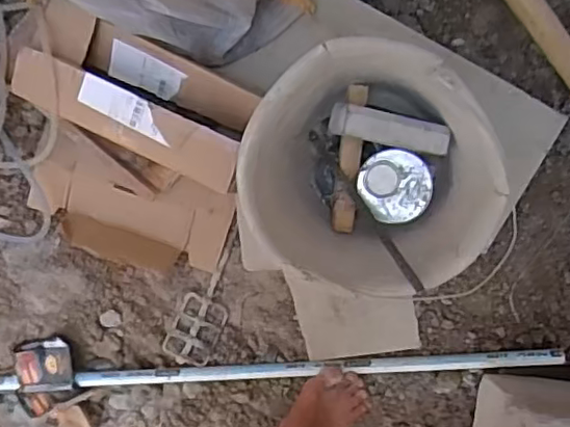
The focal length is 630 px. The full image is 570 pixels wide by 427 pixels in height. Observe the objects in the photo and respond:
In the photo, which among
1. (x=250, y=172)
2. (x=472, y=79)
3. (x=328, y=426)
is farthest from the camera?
(x=328, y=426)

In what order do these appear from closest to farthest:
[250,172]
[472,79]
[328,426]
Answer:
[250,172] < [472,79] < [328,426]

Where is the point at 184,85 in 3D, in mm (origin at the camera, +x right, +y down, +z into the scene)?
(-137, -177, 885)

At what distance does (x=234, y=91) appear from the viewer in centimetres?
89.6

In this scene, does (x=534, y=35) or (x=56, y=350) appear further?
(x=56, y=350)

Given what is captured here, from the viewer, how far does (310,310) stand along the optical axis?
0.965 meters

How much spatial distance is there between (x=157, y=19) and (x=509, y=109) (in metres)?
0.484

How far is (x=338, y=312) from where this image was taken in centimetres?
95.3

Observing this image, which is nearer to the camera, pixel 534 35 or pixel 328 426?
pixel 534 35

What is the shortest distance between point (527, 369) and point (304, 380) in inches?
13.44

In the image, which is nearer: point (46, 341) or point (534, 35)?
point (534, 35)

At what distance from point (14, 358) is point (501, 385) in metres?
0.752

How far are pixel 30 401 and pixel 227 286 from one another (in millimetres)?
378

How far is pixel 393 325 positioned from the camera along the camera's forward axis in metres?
0.943

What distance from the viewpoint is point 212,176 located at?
826 mm

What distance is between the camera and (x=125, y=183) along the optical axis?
937 mm

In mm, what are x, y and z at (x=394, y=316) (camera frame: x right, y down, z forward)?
(165, 155, 939)

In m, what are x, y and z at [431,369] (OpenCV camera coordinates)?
(0.223, 0.238, 0.945)

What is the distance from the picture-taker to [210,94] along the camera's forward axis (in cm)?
89.3

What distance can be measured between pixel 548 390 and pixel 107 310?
0.737 metres

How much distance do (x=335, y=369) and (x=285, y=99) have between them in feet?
1.457

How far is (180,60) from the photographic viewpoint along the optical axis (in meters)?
0.875

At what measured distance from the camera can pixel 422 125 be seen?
0.787m
